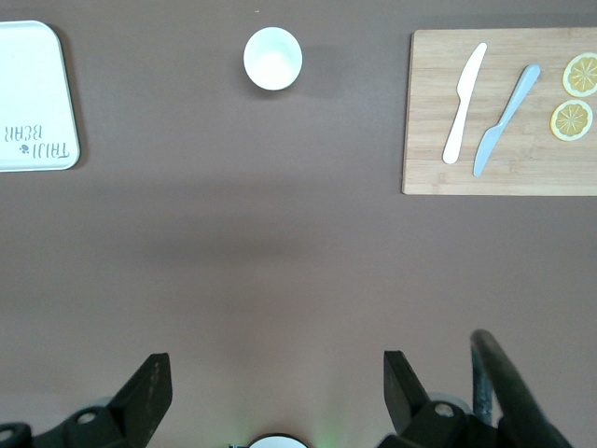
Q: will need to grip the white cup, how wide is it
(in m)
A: 0.076 m.
